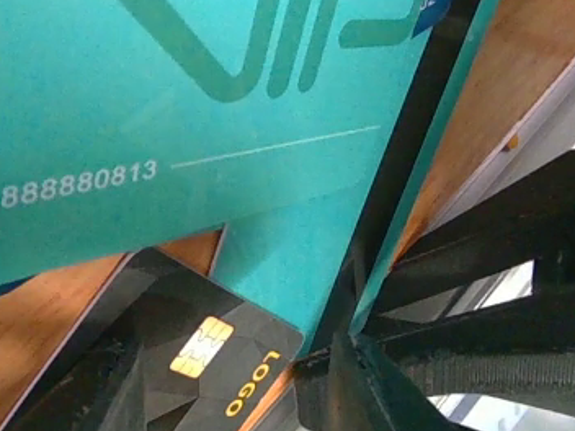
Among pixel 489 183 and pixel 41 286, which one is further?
pixel 489 183

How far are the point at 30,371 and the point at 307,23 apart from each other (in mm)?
59

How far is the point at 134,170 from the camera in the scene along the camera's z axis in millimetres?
75

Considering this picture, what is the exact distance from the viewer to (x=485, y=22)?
0.122m

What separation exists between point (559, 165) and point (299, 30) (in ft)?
0.312

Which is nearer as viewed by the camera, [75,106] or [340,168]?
[75,106]

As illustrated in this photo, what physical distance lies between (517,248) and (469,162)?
2.2cm

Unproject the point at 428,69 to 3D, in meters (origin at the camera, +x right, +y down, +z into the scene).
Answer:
(0.025, -0.026, 0.113)

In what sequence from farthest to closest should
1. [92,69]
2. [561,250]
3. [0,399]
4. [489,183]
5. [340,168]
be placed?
[489,183] → [561,250] → [340,168] → [0,399] → [92,69]

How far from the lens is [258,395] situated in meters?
0.130

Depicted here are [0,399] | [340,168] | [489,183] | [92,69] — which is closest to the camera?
[92,69]

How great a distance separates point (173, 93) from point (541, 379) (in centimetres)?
8.1

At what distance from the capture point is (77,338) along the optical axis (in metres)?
0.088

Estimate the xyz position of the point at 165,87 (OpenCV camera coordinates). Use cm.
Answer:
(-1.4, -1.5, 7.1)

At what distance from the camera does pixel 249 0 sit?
7.3cm

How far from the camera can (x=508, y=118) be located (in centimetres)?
16.0

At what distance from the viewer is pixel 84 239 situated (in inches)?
2.94

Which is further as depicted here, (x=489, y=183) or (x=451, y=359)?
(x=489, y=183)

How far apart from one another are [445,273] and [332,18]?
82 mm

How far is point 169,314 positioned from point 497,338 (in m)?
0.059

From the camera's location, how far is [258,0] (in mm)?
75

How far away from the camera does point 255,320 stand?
11.6cm

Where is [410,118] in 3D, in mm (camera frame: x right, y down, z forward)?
(22, -18, 118)
